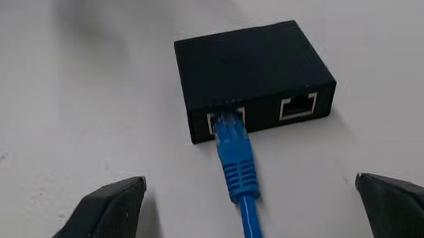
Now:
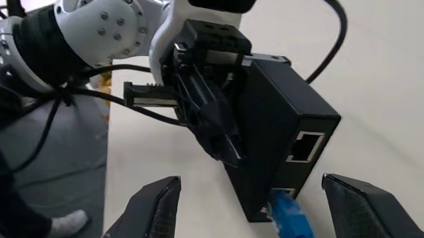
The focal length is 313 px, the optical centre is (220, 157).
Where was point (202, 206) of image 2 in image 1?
[89, 108]
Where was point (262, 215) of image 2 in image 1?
moved
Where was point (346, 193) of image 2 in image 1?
on the gripper
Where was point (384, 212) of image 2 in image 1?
on the gripper
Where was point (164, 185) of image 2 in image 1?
on the gripper
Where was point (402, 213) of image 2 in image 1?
on the gripper
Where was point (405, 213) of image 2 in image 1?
on the gripper
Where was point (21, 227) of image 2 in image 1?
out of view
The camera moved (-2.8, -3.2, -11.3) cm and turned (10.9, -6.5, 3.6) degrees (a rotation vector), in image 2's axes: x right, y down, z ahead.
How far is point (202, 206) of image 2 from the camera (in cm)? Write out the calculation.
In image 1: (89, 108)
Lens distortion: small
With the camera's turn undone = (89, 108) rotated by (-10.9, 6.5, -3.6) degrees = (129, 176)
Disparity in x = 129 - 202 = -73 px
Pixels from centre = 129 - 220 = -91 px
Depth = (focal length · move right - pixels from centre · move ahead) / disparity = (313 · (-2.8) - (-91) · (-11.3)) / (-73) = (-876.4 - 1028.3) / (-73) = -1904.7 / (-73) = 26.1 cm
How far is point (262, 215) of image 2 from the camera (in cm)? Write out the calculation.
In image 1: it moved, so can't triangulate
Estimated depth ≈ 16.0 cm
